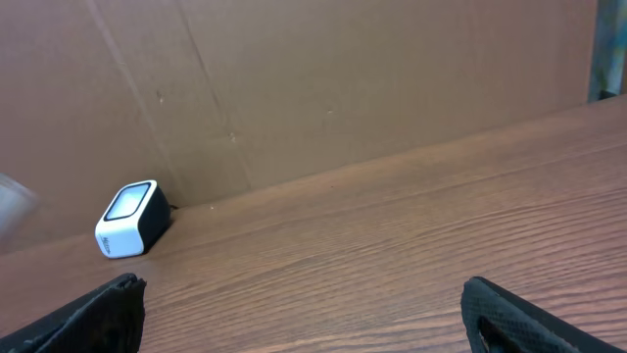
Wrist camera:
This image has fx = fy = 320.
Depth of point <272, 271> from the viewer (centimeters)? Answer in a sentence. From where the picture was taken, point <272, 271> is about 40.4 cm away.
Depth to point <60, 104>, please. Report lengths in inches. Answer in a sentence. Along the camera's viewing axis, point <60, 104> is 23.1 in out.
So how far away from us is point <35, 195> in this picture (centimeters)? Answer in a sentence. From the viewpoint of this photo, point <35, 195> is 66.9 cm away.
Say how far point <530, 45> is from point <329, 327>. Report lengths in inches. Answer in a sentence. The straight-line distance between point <530, 45> and point <329, 327> is 22.2 in.
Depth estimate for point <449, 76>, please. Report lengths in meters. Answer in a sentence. Looking through the camera, point <449, 76> is about 0.561 m away.
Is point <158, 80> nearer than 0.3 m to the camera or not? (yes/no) No
